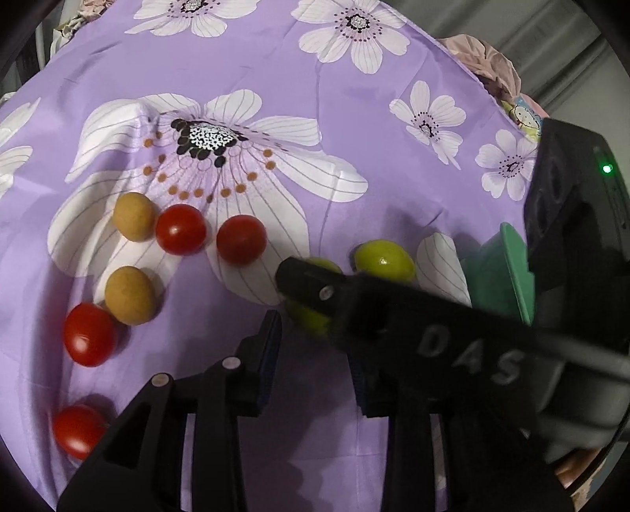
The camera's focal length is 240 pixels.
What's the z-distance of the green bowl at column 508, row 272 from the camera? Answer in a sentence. The estimated depth of the green bowl at column 508, row 272 from the camera is 15.1 centimeters.
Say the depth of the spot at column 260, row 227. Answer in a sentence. The camera is separated from the spot at column 260, row 227 by 12.7 centimeters.
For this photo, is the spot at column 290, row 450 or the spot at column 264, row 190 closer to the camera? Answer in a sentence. Between the spot at column 290, row 450 and the spot at column 264, row 190, the one closer to the camera is the spot at column 290, row 450.
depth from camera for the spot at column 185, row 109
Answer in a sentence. Looking through the camera, the spot at column 185, row 109 is about 15.4 centimeters away.
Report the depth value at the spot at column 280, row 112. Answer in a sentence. The distance from the camera to the spot at column 280, row 112 is 21.9 centimeters.
